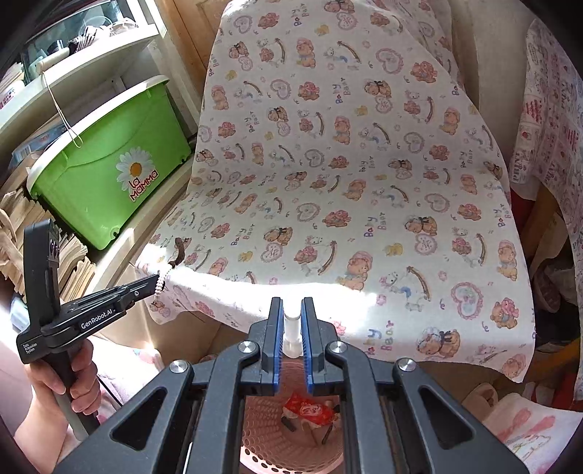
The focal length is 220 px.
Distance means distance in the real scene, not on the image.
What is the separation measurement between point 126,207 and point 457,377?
0.914 metres

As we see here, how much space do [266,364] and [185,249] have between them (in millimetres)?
290

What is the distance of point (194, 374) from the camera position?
64mm

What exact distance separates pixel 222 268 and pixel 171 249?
0.133 meters

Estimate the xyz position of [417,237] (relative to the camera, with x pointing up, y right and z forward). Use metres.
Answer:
(0.009, 0.130, 0.206)

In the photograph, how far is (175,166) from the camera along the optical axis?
1.755ft

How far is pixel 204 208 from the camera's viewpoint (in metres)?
0.380

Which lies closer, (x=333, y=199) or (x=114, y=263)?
(x=333, y=199)

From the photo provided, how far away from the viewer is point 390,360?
0.531ft

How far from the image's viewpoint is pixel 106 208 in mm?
369

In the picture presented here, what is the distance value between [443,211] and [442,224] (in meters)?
0.023

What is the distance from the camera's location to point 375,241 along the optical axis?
22.2 centimetres

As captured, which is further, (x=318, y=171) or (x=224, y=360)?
(x=318, y=171)

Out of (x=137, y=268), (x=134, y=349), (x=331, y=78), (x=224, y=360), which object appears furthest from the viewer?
(x=134, y=349)

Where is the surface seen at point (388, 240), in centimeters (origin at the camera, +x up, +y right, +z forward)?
(0.6, 10.1, 21.7)

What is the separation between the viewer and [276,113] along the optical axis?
12.61 inches

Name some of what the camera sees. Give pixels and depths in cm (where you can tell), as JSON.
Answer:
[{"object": "red wrapper", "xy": [308, 410], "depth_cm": 43.9}, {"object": "small white plastic tube", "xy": [292, 328], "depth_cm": 12.5}, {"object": "green storage bin", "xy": [109, 171], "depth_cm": 35.3}, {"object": "pink perforated trash basket", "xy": [255, 449]}]

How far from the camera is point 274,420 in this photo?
1.420ft
